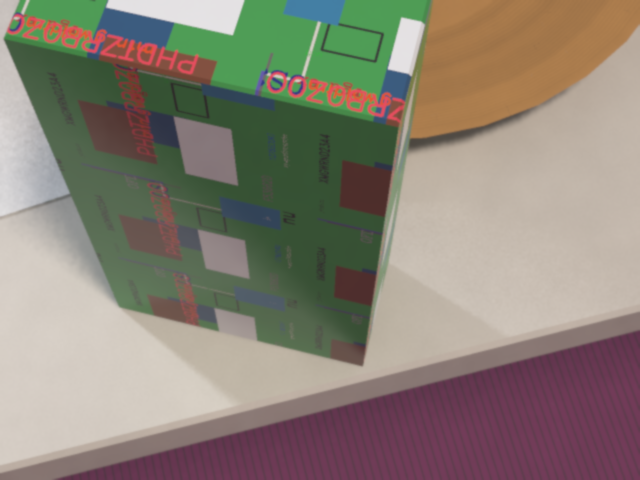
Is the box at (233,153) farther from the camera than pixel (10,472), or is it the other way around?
pixel (10,472)
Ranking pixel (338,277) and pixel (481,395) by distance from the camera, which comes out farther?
Farther: pixel (481,395)
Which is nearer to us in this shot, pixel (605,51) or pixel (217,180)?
Pixel (217,180), it seems.
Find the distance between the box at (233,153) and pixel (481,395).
Close to 100.4 cm.
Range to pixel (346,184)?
About 27.0 cm from the camera.
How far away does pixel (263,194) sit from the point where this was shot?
28.7 cm from the camera.
